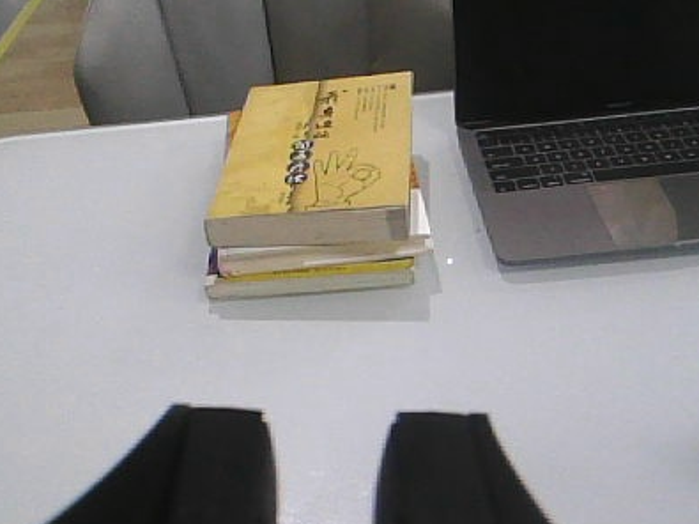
Q1. What's the additional depth of the spot at pixel [273, 216] compared with the spot at pixel [317, 480]? Give it in centimeters. Just the number.
A1. 11.1

Q2. How far into the scene is the spot at pixel [365, 190], counting from the camera? Give it in centimeters. Just the number.
A2. 61.5

Q3. Relative to the camera, is the spot at pixel [238, 138] farther off than the spot at pixel [390, 199]?
A3. Yes.

Q4. How long would a straight line from the spot at pixel [390, 199] to the spot at pixel [238, 138] be? Give it in centimeters. Just the number.
A4. 16.8

Q5. i need the depth for the spot at pixel [439, 123]
Give it in centimeters. Just the number.
A5. 83.1

Q6. Where along the depth axis is the spot at pixel [636, 227], counting from the camera? Give it in centimeters. Just the number.
A6. 65.3

Q7. The spot at pixel [439, 123] is how far from the spot at pixel [317, 480]? Give it in centimeters. Just the number.
A7. 43.5

Q8. Distance, the spot at pixel [365, 190] to the spot at pixel [273, 216]? Give it in centimeters. Just the number.
A8. 6.8

